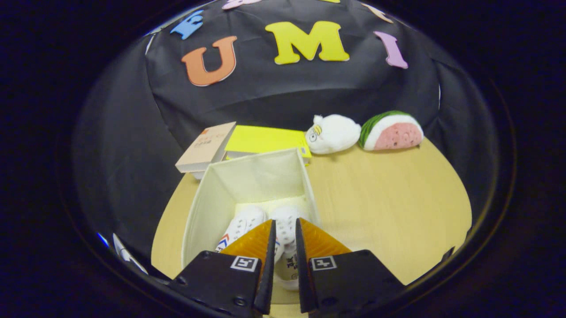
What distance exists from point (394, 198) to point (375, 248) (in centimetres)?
16.7

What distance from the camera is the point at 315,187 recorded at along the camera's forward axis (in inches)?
14.94

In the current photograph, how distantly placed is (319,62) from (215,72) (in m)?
0.487

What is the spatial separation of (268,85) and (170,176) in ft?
2.703

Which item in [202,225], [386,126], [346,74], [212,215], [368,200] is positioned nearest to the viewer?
[202,225]

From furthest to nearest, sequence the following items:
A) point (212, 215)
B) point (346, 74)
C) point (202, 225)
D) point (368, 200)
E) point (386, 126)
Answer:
1. point (346, 74)
2. point (386, 126)
3. point (368, 200)
4. point (212, 215)
5. point (202, 225)

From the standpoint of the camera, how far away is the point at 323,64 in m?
0.467

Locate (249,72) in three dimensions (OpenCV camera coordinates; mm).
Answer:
(-171, -468, 497)

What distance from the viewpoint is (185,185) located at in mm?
479

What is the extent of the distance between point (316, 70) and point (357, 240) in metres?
0.713

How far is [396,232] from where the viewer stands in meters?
0.211

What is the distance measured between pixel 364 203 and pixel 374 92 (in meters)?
0.636

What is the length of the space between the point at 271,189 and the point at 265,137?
0.746 ft

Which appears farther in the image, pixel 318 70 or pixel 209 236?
pixel 318 70

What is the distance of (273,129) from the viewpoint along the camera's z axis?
0.522 m

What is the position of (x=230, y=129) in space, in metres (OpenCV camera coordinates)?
(-0.218, -0.147, 0.506)

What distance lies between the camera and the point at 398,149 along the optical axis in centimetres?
43.5

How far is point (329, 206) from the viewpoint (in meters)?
0.321

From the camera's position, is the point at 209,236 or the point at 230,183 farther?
the point at 230,183

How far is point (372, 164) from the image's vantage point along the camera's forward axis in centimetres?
41.1

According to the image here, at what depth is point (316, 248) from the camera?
8.5 centimetres

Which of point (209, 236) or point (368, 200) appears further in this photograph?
point (368, 200)

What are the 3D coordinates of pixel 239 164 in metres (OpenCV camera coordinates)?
(-0.096, 0.004, 0.279)
